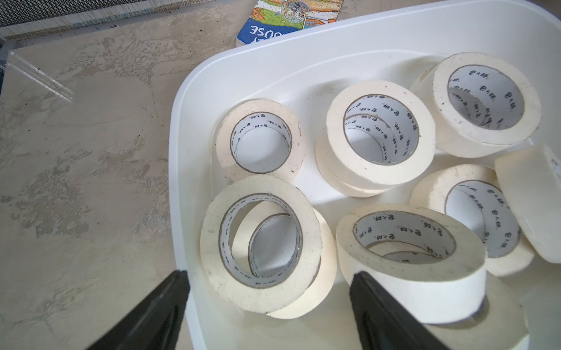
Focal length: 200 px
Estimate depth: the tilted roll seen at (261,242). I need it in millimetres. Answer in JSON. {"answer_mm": 249}
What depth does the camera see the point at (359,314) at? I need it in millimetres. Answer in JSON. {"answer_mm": 94}
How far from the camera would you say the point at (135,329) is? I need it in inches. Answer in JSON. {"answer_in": 2.5}
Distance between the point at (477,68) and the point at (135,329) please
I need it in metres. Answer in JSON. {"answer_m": 0.356}
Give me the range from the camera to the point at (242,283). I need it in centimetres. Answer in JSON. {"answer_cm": 17.4}
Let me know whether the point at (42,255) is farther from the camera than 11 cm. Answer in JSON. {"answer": true}
